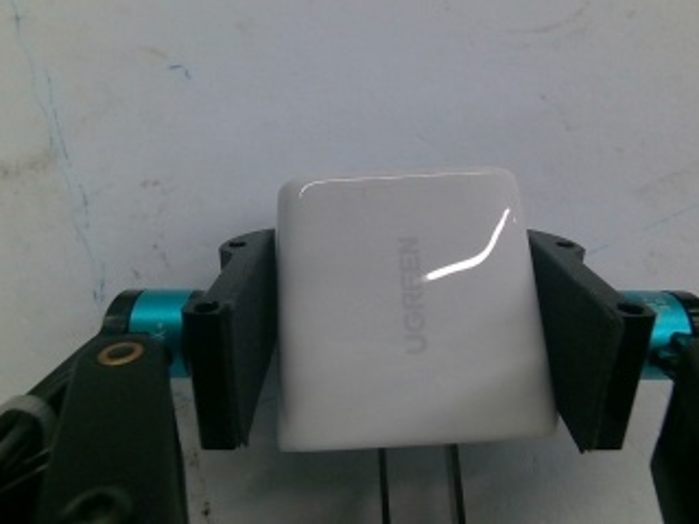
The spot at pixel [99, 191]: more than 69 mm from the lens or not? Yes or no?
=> yes
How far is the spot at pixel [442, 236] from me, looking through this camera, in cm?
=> I'd estimate 8 cm.
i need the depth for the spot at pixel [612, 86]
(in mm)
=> Depth: 127 mm.
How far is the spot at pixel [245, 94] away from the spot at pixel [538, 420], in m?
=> About 0.11 m apart.
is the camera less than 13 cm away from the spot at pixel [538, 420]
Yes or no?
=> yes
